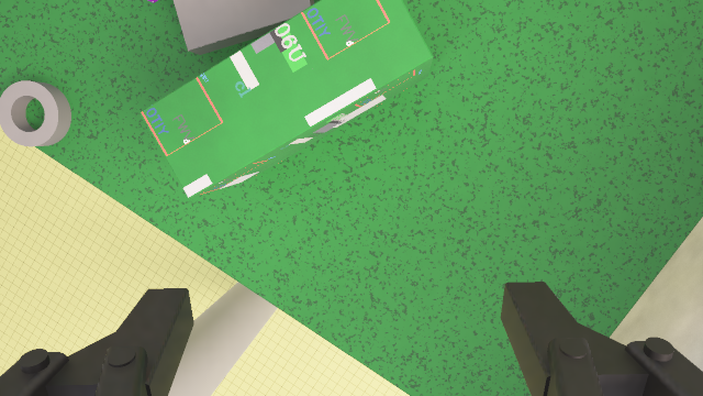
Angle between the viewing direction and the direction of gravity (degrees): 9
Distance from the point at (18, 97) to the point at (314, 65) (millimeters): 310
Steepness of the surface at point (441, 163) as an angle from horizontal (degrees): 0
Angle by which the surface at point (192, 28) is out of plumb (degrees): 90
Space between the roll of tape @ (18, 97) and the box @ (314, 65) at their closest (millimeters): 134
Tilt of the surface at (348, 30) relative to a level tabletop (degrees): 0
